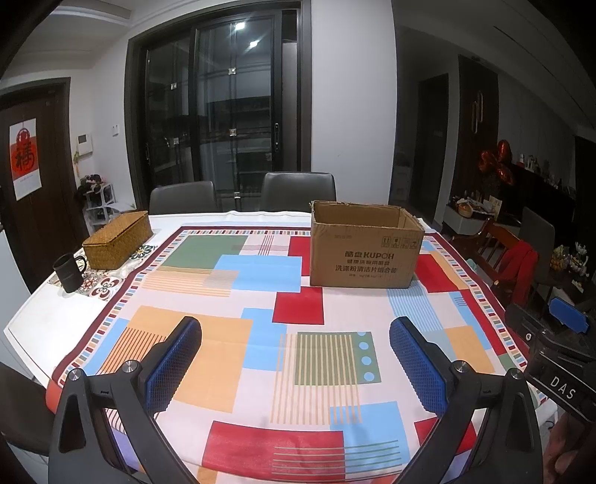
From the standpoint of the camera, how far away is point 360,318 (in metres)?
0.409

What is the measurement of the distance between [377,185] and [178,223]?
1318 millimetres

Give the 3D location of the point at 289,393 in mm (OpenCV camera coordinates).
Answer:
(-9, 199, 281)

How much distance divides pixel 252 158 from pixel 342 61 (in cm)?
96.6

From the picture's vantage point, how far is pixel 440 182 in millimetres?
2422

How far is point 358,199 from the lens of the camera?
1.586m

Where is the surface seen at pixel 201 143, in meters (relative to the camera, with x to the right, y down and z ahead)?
(-0.731, -0.855, 1.531)

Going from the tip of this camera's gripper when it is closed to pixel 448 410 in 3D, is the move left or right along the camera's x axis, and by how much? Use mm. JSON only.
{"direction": "right", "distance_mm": 47}

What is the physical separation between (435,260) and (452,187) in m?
2.240

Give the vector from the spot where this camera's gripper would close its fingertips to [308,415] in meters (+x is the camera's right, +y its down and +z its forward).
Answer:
(0.018, 0.182, 0.120)

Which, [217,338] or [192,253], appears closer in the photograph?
[217,338]

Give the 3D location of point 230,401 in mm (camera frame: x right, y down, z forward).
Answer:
(-91, 208, 264)

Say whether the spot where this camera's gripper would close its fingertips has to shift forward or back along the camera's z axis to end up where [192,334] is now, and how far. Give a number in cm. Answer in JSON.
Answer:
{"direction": "back", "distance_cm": 3.4}

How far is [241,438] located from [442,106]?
11.188 feet

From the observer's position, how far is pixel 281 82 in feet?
4.163

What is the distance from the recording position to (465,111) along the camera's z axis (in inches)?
64.09

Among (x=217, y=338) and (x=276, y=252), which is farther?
(x=276, y=252)

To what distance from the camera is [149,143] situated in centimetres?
155.0

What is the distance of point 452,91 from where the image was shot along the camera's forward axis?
1691 mm

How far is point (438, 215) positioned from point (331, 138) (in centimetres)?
197.8

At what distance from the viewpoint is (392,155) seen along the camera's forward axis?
139.8 cm

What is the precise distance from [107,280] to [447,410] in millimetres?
733

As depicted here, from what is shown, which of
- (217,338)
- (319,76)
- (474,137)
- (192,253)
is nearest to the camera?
(217,338)

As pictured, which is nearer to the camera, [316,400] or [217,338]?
[316,400]

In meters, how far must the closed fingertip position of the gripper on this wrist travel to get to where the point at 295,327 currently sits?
0.279

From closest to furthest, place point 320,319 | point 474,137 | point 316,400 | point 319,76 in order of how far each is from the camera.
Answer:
point 316,400
point 320,319
point 319,76
point 474,137

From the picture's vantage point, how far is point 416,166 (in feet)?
10.043
